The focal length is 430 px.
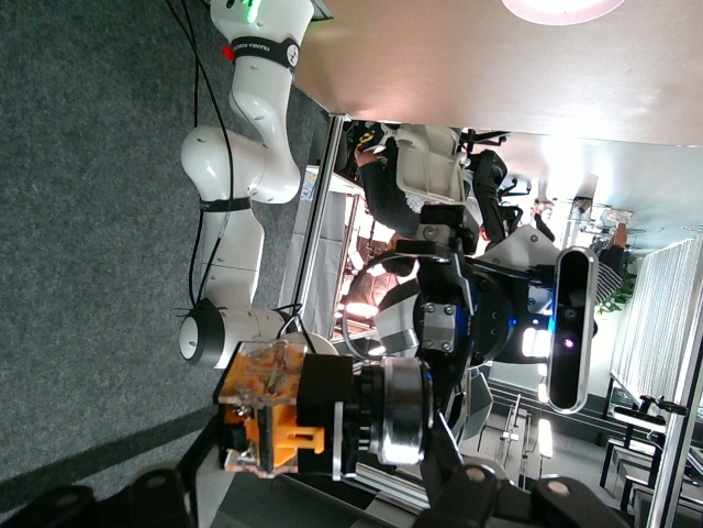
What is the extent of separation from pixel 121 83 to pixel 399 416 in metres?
0.935

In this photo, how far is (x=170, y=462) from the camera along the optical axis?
3.825ft

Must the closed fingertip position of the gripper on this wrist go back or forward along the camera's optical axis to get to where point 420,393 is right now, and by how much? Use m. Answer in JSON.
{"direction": "back", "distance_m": 0.028}

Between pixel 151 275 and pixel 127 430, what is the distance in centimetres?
37.8

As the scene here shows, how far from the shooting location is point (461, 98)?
1.140m

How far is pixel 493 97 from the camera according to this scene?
109.5 centimetres

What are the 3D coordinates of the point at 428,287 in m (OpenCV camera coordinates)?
(0.055, 0.015, 0.317)

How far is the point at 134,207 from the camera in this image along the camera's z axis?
90.9 cm

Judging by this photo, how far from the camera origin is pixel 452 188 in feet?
7.960

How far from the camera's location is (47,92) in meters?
0.713

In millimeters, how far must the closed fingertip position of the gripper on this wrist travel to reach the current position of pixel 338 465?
33

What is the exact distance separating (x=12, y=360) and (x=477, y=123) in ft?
4.189

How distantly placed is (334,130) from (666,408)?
132.2 cm

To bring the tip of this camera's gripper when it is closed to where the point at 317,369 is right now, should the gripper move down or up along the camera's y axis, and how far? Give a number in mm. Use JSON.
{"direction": "up", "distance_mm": 29}

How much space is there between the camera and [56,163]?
2.445 ft

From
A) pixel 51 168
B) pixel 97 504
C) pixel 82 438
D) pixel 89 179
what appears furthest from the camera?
pixel 82 438

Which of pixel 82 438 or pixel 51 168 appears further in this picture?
pixel 82 438

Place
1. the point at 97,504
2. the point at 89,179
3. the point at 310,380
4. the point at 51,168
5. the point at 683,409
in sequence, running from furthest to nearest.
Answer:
the point at 683,409, the point at 89,179, the point at 51,168, the point at 310,380, the point at 97,504

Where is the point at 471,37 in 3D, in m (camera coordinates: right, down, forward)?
(0.233, -0.460, 0.845)

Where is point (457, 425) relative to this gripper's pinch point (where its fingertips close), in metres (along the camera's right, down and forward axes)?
(0.086, 0.053, 0.148)

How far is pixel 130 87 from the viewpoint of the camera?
2.779 feet

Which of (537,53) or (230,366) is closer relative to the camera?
(230,366)

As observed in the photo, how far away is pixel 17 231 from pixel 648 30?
112.2 cm

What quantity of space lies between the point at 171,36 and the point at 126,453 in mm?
966

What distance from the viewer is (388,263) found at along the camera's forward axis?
35.8 cm

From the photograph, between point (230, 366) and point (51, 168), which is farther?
point (51, 168)

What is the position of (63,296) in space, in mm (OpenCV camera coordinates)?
(-554, 54, 801)
